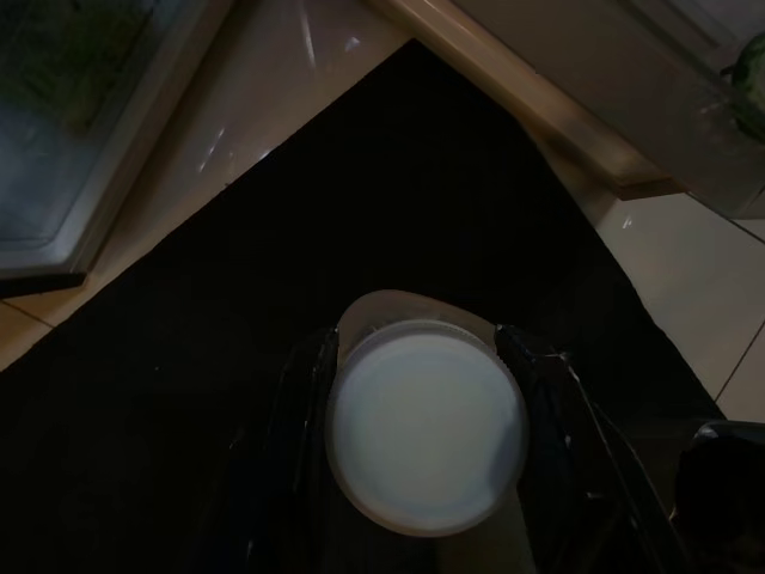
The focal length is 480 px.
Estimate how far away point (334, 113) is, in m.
0.546
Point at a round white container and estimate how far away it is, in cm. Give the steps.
Pixel: (426, 432)
Endpoints: (328, 403), (527, 430)
Apparent span = √((527 - 328)² + (430 - 403)²) = 201 px
Actual span ≈ 3.5 cm
Depth = focal length · actual span / apparent span = 480 · 3.5 / 201 = 8.4 cm
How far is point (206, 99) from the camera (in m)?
0.547
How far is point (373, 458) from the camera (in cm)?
8.3
